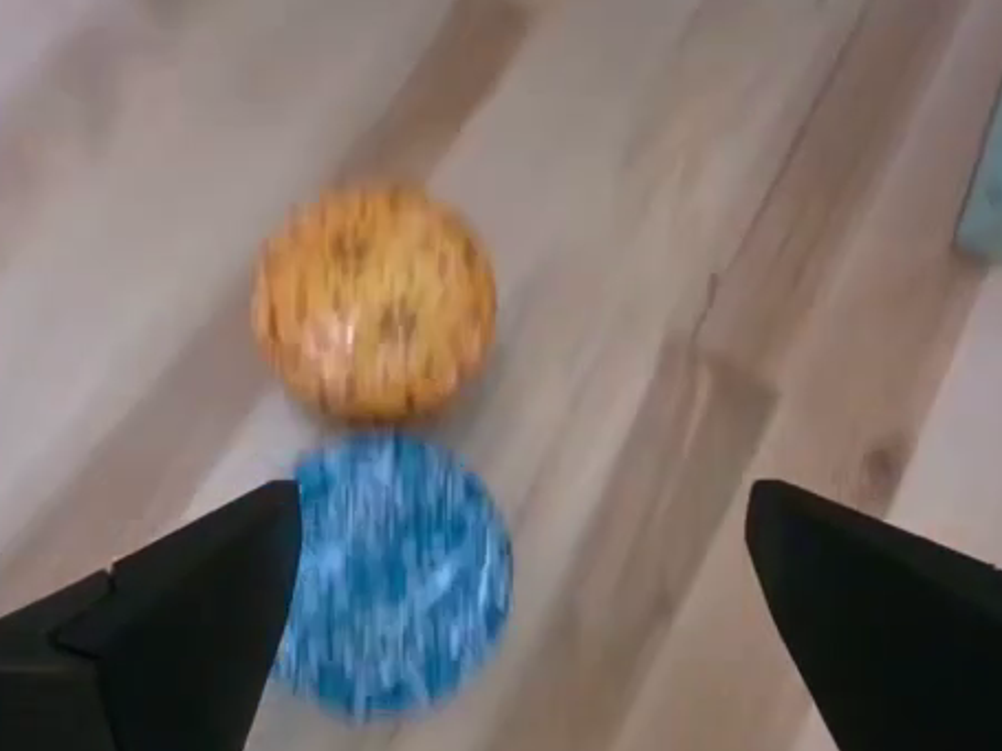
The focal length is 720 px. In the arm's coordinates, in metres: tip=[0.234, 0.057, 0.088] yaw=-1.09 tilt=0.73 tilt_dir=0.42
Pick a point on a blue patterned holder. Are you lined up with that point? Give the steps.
Blue patterned holder: pixel (399, 611)
Going straight down, the gripper lands at: (505, 559)
Gap right in the image ≈ -0.020 m
Gap up in the image ≈ -0.011 m
Image right, in the arm's axes = (cos(yaw), sin(yaw)) = (cos(-1.09), sin(-1.09)) = (0.462, -0.887)
Image up, in the arm's axes = (-sin(yaw), cos(yaw)) = (0.887, 0.462)
Move = gap right * image right + gap up * image up = -0.020 * (0.462, -0.887) + (-0.011) * (0.887, 0.462) = (-0.019, 0.013) m
Target = tip + move = (0.234, 0.057) + (-0.019, 0.013) = (0.215, 0.070) m
Length of the move = sqrt((-0.019)^2 + 0.013^2) = 0.023 m
Lined up (within 0.02 m)? 0.023 >= 0.02, so no
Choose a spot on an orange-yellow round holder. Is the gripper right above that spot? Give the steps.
Orange-yellow round holder: pixel (375, 280)
Going straight down, the gripper lands at: (505, 559)
Gap right in the image ≈ -0.028 m
Gap up in the image ≈ 0.060 m
Image right, in the arm's axes = (cos(yaw), sin(yaw)) = (cos(-1.09), sin(-1.09)) = (0.462, -0.887)
Image up, in the arm's axes = (-sin(yaw), cos(yaw)) = (0.887, 0.462)
Move = gap right * image right + gap up * image up = -0.028 * (0.462, -0.887) + 0.060 * (0.887, 0.462) = (0.040, 0.053) m
Target = tip + move = (0.234, 0.057) + (0.040, 0.053) = (0.274, 0.110) m
Length of the move = sqrt(0.040^2 + 0.053^2) = 0.066 m
Lined up (within 0.02 m)? 0.066 >= 0.02, so no
